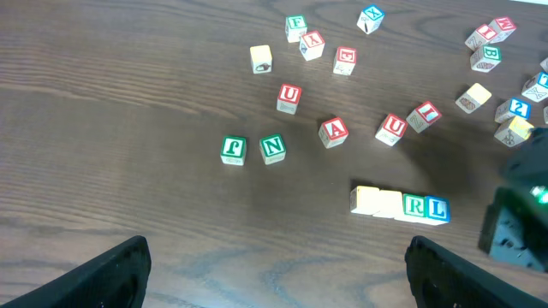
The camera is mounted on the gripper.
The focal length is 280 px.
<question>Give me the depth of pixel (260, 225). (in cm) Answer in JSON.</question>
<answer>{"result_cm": 36.8}</answer>
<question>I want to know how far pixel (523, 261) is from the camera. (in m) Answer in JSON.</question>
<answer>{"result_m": 0.233}</answer>
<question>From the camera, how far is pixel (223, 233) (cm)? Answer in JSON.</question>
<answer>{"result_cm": 36.2}</answer>
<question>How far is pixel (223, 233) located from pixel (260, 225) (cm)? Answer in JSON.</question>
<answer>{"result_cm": 5.0}</answer>
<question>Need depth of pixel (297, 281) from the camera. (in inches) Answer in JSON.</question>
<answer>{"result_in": 13.6}</answer>
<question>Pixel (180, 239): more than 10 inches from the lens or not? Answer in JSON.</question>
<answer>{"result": true}</answer>
